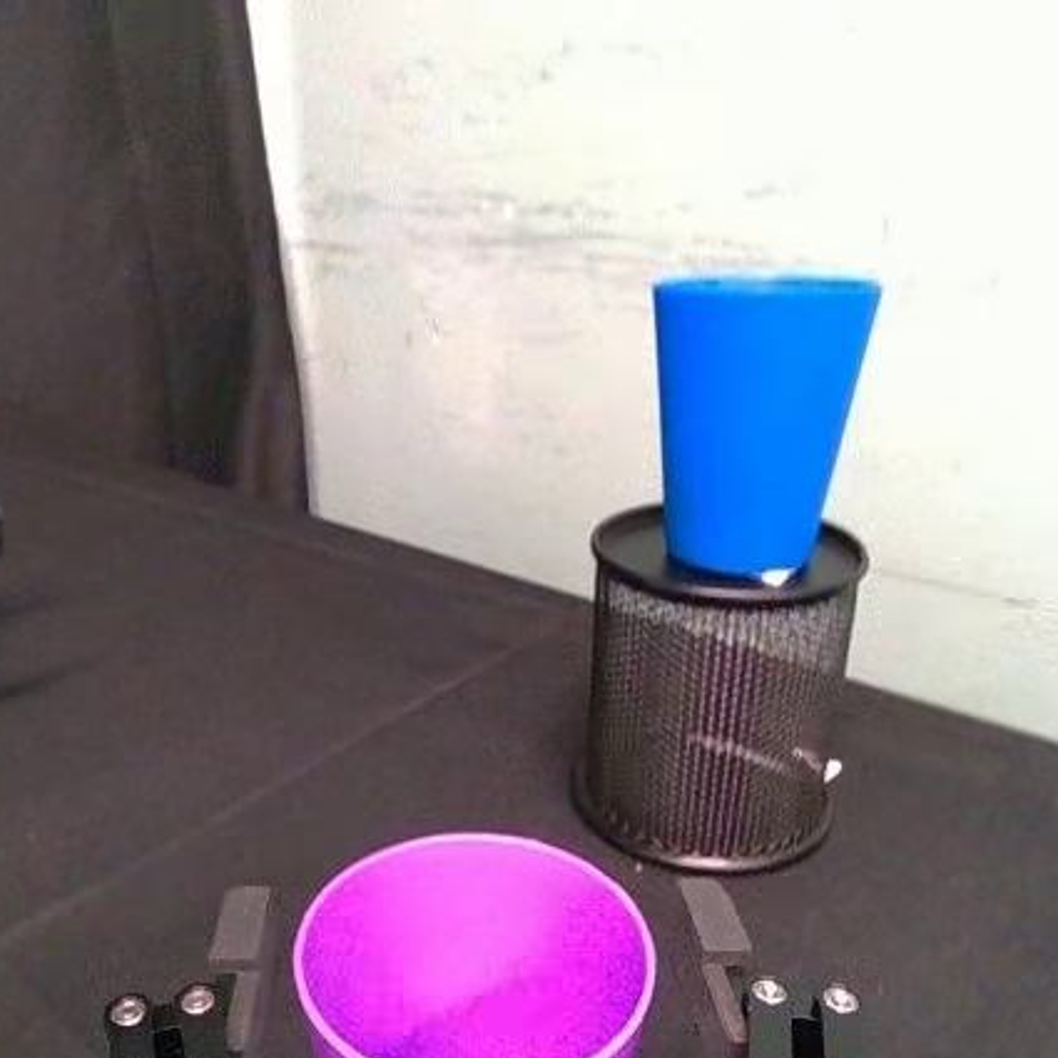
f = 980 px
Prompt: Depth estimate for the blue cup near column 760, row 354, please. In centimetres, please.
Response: Maybe 26.1 centimetres.

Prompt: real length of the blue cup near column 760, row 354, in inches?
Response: Around 3.3 inches, longest side.

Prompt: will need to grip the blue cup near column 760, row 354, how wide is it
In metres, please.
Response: Something like 0.050 metres.

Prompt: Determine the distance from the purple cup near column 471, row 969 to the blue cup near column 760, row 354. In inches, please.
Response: That's roughly 6.8 inches.

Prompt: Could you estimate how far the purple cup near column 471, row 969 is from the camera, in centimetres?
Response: I'd estimate 20.7 centimetres.

